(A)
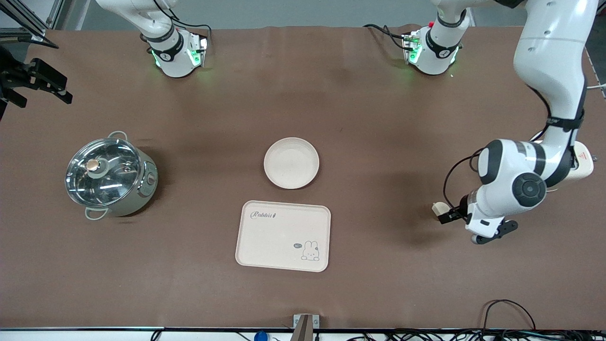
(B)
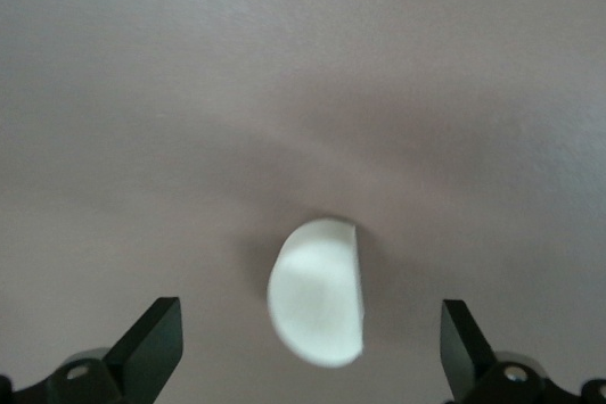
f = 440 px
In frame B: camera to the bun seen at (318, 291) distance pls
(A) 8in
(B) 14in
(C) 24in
A
